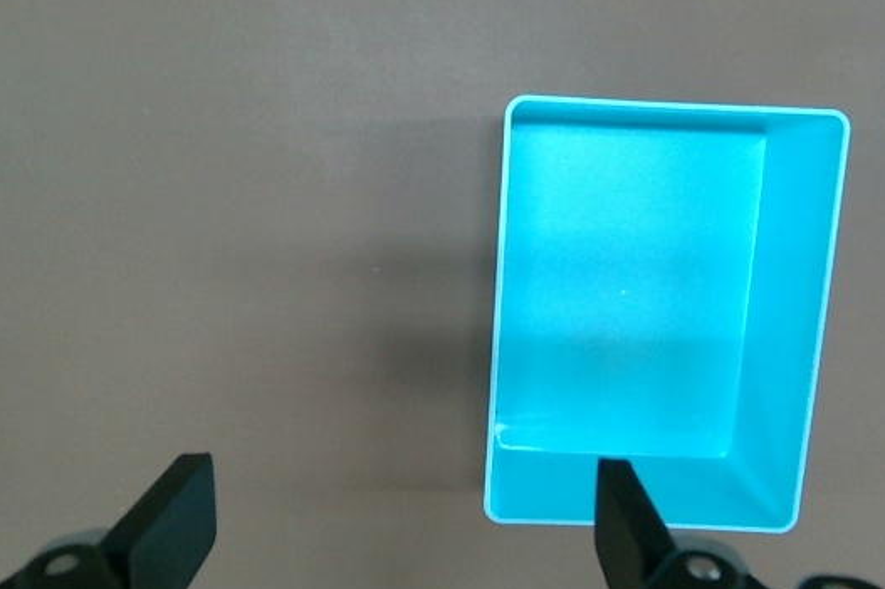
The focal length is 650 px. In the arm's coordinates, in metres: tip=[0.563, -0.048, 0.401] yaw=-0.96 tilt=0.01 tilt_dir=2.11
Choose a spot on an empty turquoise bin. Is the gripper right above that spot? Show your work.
Empty turquoise bin: pixel (803, 321)
Where the gripper would land: (443, 255)
Offset right in the image ≈ 0.274 m
Offset up in the image ≈ -0.045 m
Image right, in the arm's axes = (cos(yaw), sin(yaw)) = (cos(-0.96), sin(-0.96)) = (0.574, -0.819)
Image up, in the arm's axes = (-sin(yaw), cos(yaw)) = (0.819, 0.574)
Move = offset right × image right + offset up × image up = 0.274 × (0.574, -0.819) + (-0.045) × (0.819, 0.574) = (0.120, -0.250) m
Goal = tip + move = (0.563, -0.048) + (0.120, -0.250) = (0.683, -0.298) m
Distance to move = √(0.120² + (-0.250)²) = 0.277 m
Lined up (within 0.02 m)? 0.277 ≥ 0.02, so no
